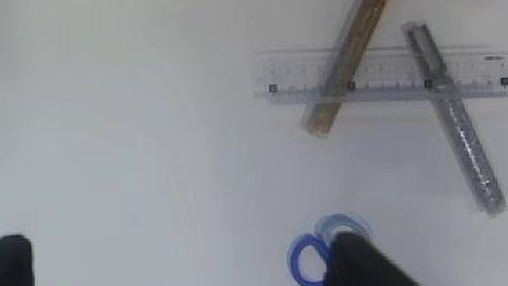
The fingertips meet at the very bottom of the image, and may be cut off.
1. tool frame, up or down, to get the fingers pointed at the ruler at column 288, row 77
down
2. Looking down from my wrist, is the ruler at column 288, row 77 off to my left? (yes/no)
no
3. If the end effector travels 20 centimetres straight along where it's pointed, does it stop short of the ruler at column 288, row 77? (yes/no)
yes
